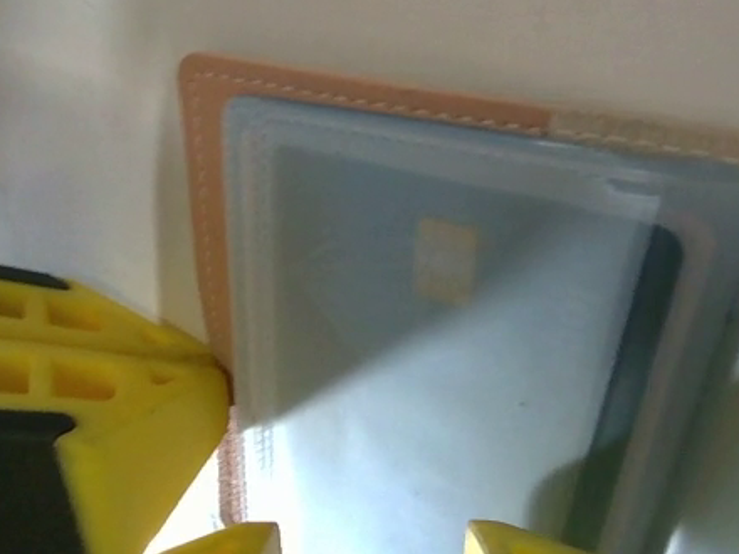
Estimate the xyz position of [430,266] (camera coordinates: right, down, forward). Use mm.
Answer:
(8, -1, 91)

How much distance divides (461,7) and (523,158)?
0.021 metres

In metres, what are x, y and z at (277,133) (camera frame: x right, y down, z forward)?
(-0.014, -0.021, 0.100)

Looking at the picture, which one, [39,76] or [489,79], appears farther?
[39,76]

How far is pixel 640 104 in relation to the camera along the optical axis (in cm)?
7.6

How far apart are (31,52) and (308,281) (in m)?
0.079

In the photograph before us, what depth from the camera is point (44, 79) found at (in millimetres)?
133

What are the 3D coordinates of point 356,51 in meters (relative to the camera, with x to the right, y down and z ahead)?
(-0.002, -0.031, 0.093)

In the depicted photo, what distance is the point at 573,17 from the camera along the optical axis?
77mm

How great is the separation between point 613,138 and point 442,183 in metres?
0.021

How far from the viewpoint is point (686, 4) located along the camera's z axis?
70mm

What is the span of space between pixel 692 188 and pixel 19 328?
0.104 m

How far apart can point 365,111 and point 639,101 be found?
0.118 ft

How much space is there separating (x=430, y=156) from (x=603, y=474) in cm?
4.8

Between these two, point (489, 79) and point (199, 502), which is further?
point (199, 502)

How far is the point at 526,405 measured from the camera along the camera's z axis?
8.9 cm

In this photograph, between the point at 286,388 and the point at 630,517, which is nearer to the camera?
the point at 630,517

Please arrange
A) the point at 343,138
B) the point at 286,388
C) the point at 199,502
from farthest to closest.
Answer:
1. the point at 199,502
2. the point at 286,388
3. the point at 343,138

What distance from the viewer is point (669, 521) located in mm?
87

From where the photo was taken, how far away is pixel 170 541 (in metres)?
0.166

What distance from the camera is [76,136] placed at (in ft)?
0.438

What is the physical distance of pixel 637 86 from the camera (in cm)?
7.5

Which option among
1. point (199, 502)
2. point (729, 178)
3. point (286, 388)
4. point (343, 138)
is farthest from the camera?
point (199, 502)
